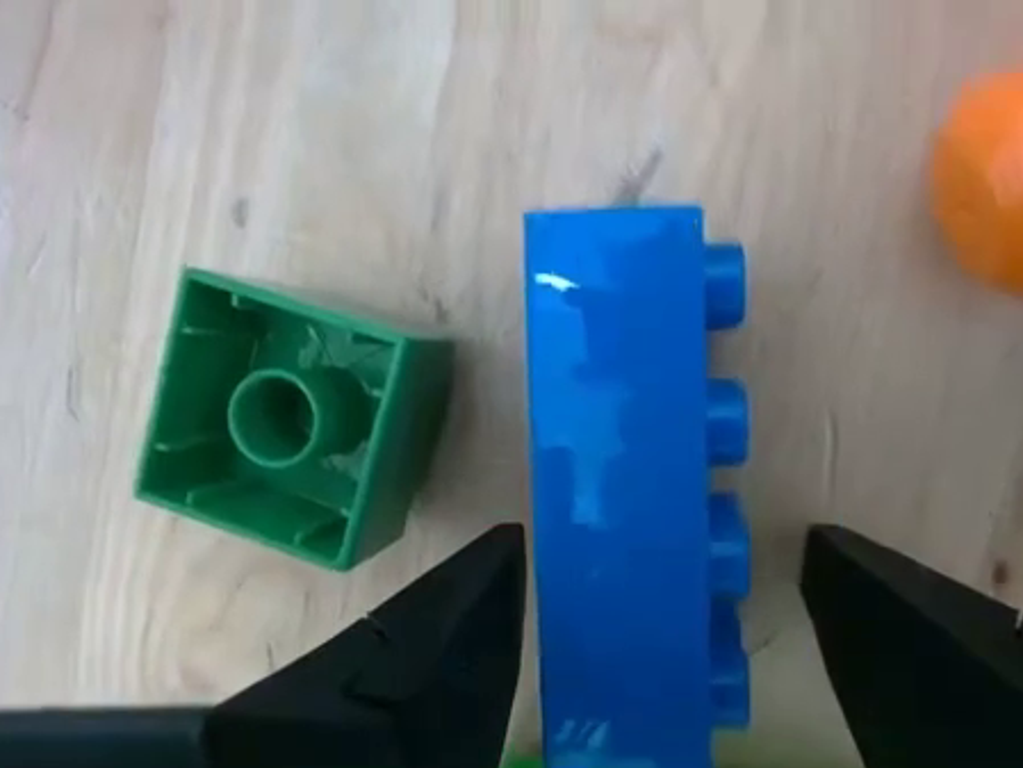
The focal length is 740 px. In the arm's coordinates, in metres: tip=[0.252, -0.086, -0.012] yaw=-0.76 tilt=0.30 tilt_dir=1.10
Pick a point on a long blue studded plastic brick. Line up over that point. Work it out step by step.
Long blue studded plastic brick: at (632, 481)
Going straight down, the gripper lands at: (662, 546)
Gap right in the image ≈ -0.003 m
Gap up in the image ≈ 0.014 m
Image right, in the arm's axes = (cos(yaw), sin(yaw)) = (cos(-0.76), sin(-0.76)) = (0.725, -0.689)
Image up, in the arm's axes = (-sin(yaw), cos(yaw)) = (0.689, 0.725)
Move = gap right × image right + gap up × image up = -0.003 × (0.725, -0.689) + 0.014 × (0.689, 0.725) = (0.007, 0.012) m
Goal = tip + move = (0.252, -0.086) + (0.007, 0.012) = (0.259, -0.074) m
Distance to move = √(0.007² + 0.012²) = 0.014 m
Already lined up (within 0.02 m)? 0.014 < 0.02, so yes
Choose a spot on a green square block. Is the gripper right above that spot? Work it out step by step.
Green square block: at (281, 415)
Going straight down, the gripper lands at: (662, 546)
Gap right in the image ≈ -0.052 m
Gap up in the image ≈ 0.020 m
Image right, in the arm's axes = (cos(yaw), sin(yaw)) = (cos(-0.76), sin(-0.76)) = (0.725, -0.689)
Image up, in the arm's axes = (-sin(yaw), cos(yaw)) = (0.689, 0.725)
Move = gap right × image right + gap up × image up = -0.052 × (0.725, -0.689) + 0.020 × (0.689, 0.725) = (-0.024, 0.050) m
Goal = tip + move = (0.252, -0.086) + (-0.024, 0.050) = (0.228, -0.036) m
Distance to move = √((-0.024)² + 0.050²) = 0.055 m
Lined up (within 0.02 m)? 0.055 ≥ 0.02, so no
